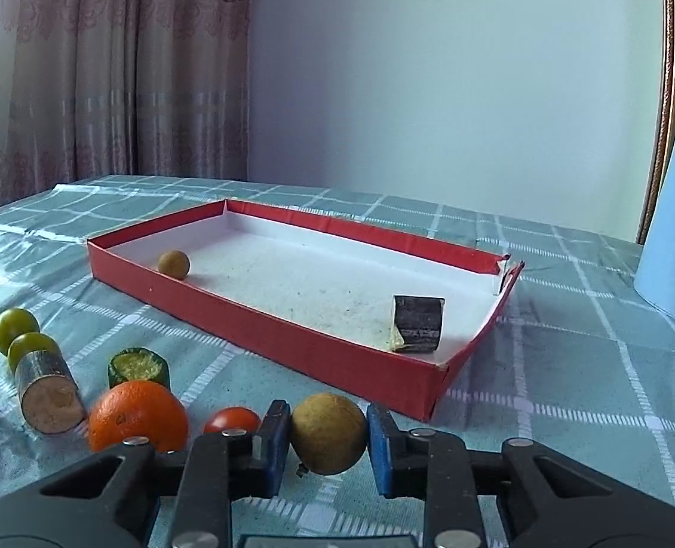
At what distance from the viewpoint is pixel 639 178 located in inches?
34.69

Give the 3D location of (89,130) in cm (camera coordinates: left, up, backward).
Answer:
(60.3, 36.3, -93.6)

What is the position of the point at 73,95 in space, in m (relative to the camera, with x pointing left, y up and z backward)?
(0.644, 0.454, -0.900)

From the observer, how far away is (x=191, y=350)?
27.0 cm

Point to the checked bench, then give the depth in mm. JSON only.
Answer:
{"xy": [601, 385], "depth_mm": 254}

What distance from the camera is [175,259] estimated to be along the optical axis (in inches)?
13.81

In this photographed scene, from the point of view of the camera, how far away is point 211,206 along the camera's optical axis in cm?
47.9

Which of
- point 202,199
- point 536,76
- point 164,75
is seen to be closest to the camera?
point 202,199

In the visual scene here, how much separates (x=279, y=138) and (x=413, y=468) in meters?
1.416

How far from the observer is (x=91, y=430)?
155mm

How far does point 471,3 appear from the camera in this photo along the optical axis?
3.210ft

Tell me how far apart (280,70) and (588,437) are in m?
1.378

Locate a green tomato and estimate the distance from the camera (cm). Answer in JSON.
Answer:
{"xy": [31, 346], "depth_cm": 20.6}

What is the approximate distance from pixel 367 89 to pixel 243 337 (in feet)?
3.630

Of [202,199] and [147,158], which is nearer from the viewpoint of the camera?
[202,199]

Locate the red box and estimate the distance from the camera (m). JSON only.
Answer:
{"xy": [267, 319], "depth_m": 0.248}

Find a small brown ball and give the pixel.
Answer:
(172,264)

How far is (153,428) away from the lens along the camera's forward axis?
0.159m

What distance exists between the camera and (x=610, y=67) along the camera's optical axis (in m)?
0.843

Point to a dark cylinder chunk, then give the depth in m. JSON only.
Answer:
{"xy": [417, 323], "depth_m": 0.264}

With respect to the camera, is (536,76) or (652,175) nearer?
(652,175)

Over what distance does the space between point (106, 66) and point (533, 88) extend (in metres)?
1.052
